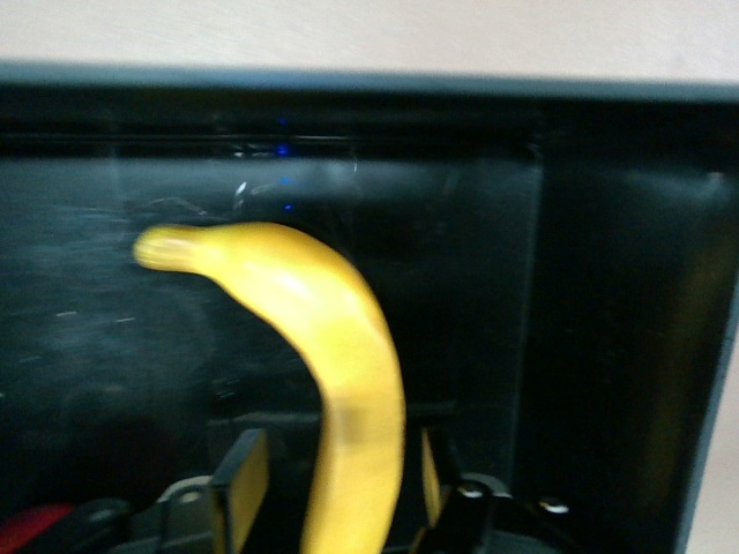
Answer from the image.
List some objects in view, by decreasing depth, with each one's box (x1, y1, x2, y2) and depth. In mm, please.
black plastic bin: [0, 67, 739, 553], 194 mm
yellow banana: [134, 223, 405, 554], 162 mm

